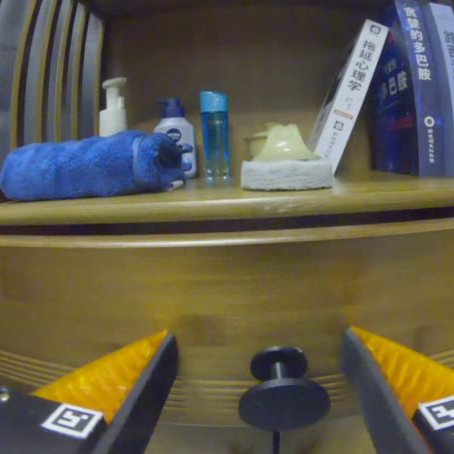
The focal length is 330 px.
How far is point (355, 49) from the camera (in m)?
0.354
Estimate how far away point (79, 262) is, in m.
0.144
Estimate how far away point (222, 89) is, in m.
0.514
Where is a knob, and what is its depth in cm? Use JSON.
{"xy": [281, 389], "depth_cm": 11.9}
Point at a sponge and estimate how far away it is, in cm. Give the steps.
Location: (287, 173)
Edges: (241, 176), (332, 173)
Apparent span = sqrt((332 - 241)^2 + (176 - 173)^2) = 91 px
Real span ≈ 6.8 cm
Depth = focal length * real span / apparent span = 330 * 6.8 / 91 = 24.7 cm
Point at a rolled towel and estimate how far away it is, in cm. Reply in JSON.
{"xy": [80, 166], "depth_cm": 24.1}
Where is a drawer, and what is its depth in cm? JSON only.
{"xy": [251, 291], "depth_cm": 14.8}
